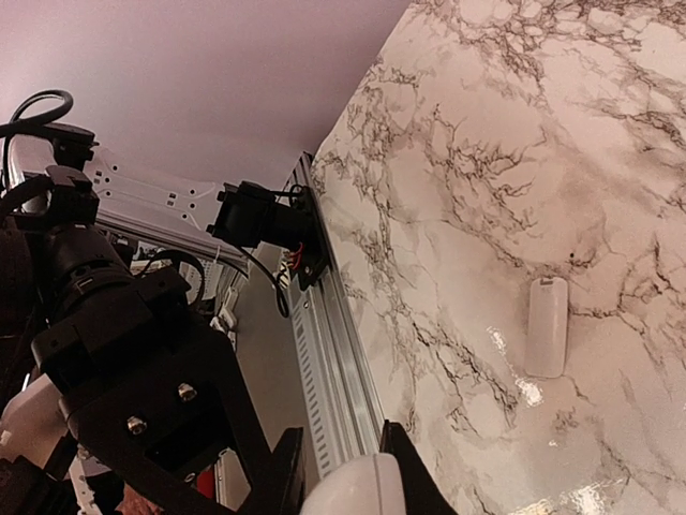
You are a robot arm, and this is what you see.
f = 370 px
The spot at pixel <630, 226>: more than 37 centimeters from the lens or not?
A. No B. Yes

A

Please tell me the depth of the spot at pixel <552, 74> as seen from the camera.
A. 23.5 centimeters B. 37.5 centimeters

A

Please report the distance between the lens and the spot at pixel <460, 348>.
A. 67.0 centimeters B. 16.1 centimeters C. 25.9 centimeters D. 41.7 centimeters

C

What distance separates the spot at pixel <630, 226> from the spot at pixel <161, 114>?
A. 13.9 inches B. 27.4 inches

B

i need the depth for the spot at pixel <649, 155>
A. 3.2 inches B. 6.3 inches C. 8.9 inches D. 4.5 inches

B

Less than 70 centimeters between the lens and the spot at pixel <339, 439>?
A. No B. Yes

B

